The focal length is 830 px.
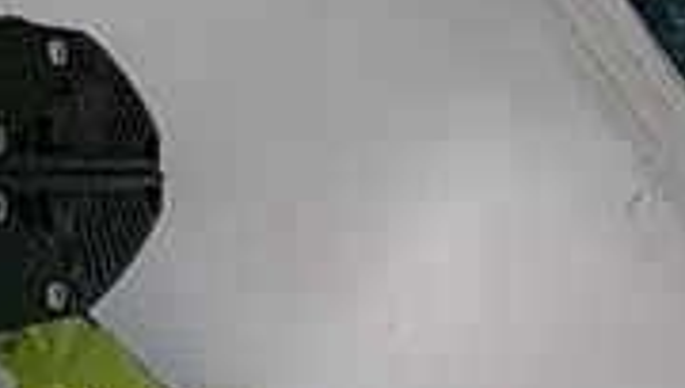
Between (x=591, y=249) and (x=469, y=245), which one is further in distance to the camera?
(x=591, y=249)

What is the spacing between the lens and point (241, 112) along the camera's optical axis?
11.59 inches

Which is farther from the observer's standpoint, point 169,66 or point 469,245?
point 469,245

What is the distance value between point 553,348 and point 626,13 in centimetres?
16.9

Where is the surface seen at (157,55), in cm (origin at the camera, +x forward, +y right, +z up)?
(27.7, -6.0, 4.6)

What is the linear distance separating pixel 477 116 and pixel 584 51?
0.292 feet

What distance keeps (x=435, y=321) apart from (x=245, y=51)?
0.134 m

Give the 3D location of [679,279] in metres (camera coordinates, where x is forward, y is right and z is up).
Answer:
(0.468, 0.197, -0.050)

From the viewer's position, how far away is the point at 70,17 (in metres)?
0.259

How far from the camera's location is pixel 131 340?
0.259 m

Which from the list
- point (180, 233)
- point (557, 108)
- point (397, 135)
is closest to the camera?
point (180, 233)

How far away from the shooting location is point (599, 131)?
0.434 meters

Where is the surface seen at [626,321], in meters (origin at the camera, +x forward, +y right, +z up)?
(0.429, 0.151, -0.068)

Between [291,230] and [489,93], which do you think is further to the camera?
[489,93]

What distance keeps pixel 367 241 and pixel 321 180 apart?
0.031 meters

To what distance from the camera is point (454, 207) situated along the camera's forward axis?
0.358 meters

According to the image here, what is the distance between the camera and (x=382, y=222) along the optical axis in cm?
33.0

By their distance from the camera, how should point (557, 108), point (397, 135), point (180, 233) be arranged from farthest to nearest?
point (557, 108) → point (397, 135) → point (180, 233)

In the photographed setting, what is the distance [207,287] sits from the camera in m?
0.278

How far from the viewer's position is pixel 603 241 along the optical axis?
0.425m

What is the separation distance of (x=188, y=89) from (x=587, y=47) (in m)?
0.229

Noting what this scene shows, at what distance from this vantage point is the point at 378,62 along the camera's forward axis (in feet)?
1.113

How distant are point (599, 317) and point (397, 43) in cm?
18.0
